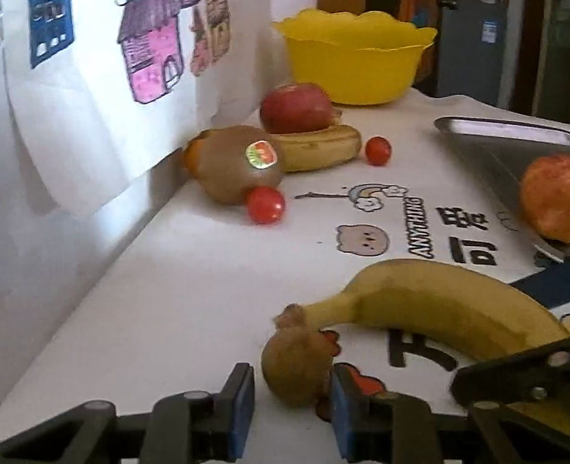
Operator: What distance is there between the spot at <107, 61> and the spot at <162, 182> (centimetres)? Leave out the unit.
Robot: 11
Operator: Could you estimate how far the spot at <162, 182> is from the camera (centimetres)? Leave out the unit.
Robot: 32
Operator: Give the depth of the spot at <107, 61> relative to the camera. (Unit: centimetres) Leave out the unit.
Robot: 23
Operator: So which is further, the spot at <113, 389> or the spot at <260, 242>?
Robot: spot at <260, 242>
Operator: Let me check the distance from the spot at <302, 328> to the spot at <35, 155>. (Unit: centimetres) Leave out the unit.
Robot: 13
Operator: Say the depth of the spot at <302, 328>. (Unit: centimetres) Leave out the unit.
Robot: 16
Operator: How far is the spot at <113, 389> away from the spot at <260, 242> (centimetres)? Leave out the unit.
Robot: 13
Operator: What's the distance to the spot at <35, 155> from the camera position (centimetres)? Leave out the unit.
Robot: 17
